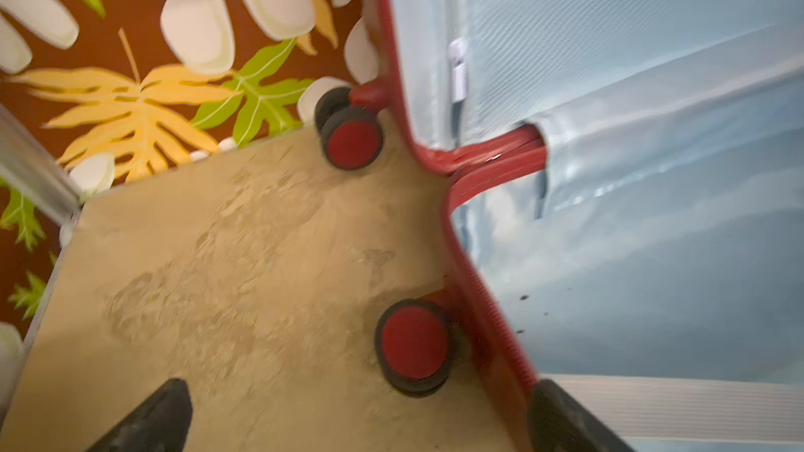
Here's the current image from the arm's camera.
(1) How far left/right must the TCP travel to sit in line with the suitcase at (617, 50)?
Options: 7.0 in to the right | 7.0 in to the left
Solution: 7.0 in to the right
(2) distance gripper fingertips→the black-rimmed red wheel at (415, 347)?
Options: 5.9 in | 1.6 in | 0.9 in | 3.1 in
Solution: 5.9 in
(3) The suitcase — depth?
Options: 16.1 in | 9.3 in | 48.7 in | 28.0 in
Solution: 9.3 in
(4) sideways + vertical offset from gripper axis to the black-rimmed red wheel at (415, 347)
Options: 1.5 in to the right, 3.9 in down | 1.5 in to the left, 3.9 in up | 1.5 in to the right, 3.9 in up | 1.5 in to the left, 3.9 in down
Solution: 1.5 in to the right, 3.9 in down
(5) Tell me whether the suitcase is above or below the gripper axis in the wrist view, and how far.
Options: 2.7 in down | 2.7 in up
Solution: 2.7 in up
